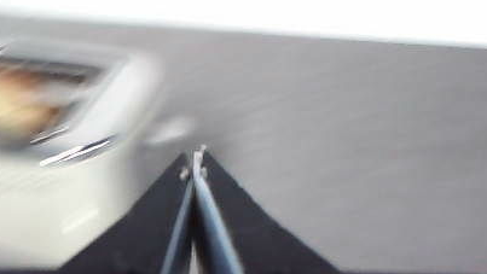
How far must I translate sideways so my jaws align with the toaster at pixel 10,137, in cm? 15.9 cm to the left.
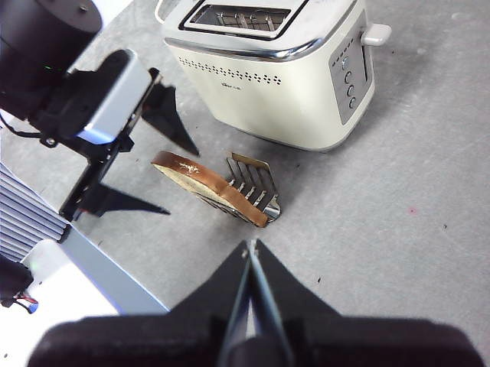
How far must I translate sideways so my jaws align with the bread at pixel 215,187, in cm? 3.7 cm to the left.
